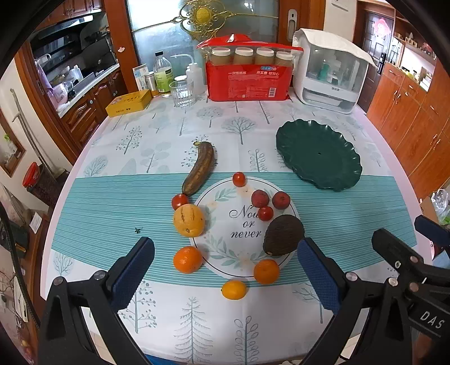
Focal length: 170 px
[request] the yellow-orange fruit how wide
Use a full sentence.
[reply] The width across the yellow-orange fruit works out to 5.1 cm.
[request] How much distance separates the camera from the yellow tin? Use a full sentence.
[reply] From the viewpoint of this photo, the yellow tin is 52.8 cm away.
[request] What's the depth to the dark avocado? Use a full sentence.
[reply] The depth of the dark avocado is 24.3 cm.
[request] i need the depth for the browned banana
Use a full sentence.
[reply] The distance from the camera to the browned banana comes out to 33.8 cm.
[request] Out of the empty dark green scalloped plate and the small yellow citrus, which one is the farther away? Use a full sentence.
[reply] Between the empty dark green scalloped plate and the small yellow citrus, the object deeper in the scene is the empty dark green scalloped plate.
